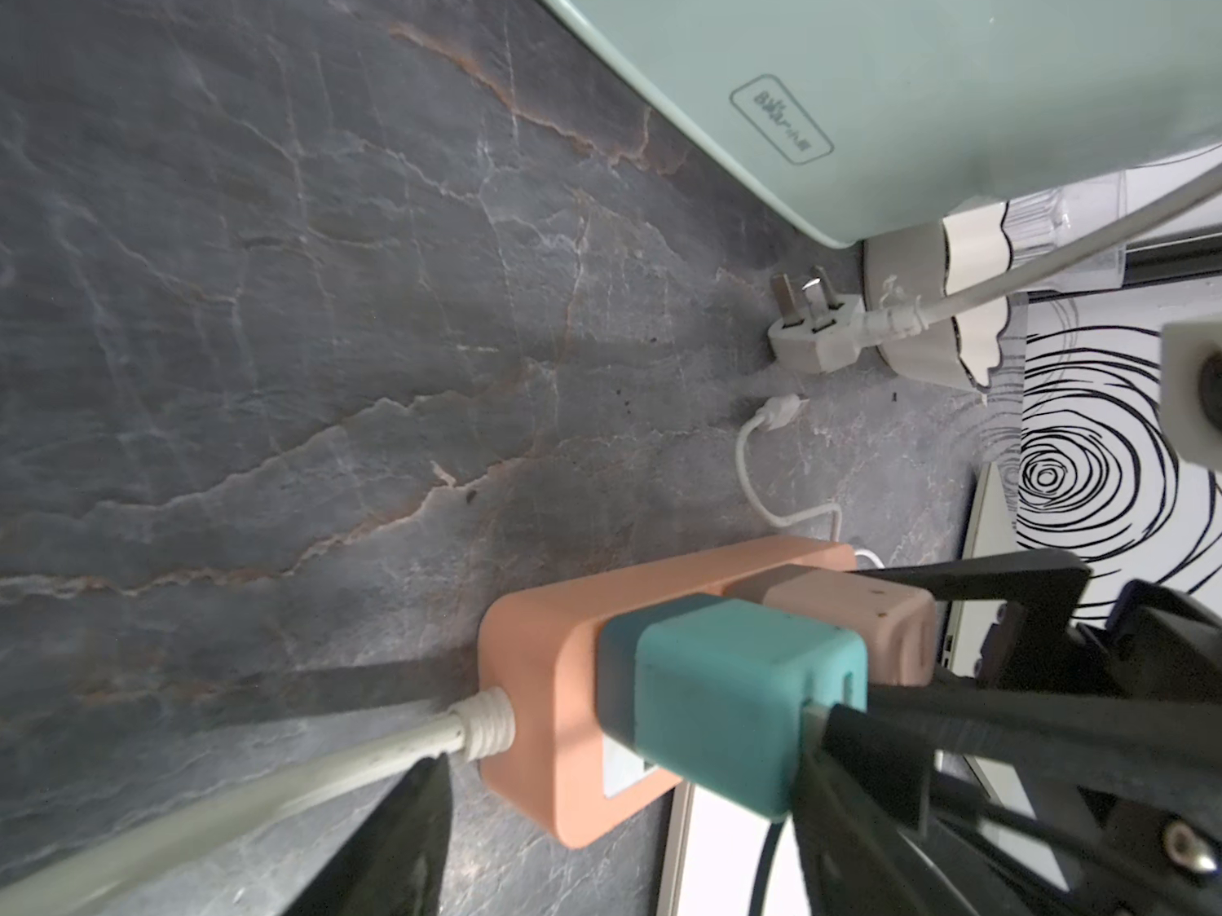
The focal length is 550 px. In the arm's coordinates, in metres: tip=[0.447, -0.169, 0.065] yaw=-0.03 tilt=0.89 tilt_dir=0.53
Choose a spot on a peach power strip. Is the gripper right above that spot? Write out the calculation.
Peach power strip: at (536, 711)
Spot straight below the gripper: (498, 711)
Error right in the image ≈ 0.005 m
Error up in the image ≈ 0.001 m
Image right, in the arm's axes = (cos(yaw), sin(yaw)) = (cos(-0.03), sin(-0.03)) = (1.000, -0.030)
Image up, in the arm's axes = (-sin(yaw), cos(yaw)) = (0.030, 1.000)
Move = error right · image right + error up · image up = 0.005 · (1.000, -0.030) + 0.001 · (0.030, 1.000) = (0.005, 0.001) m
Target = tip + move = (0.447, -0.169) + (0.005, 0.001) = (0.452, -0.168) m
Distance to move = √(0.005² + 0.001²) = 0.005 m
Lined up (within 0.02 m)? 0.005 < 0.02, so yes
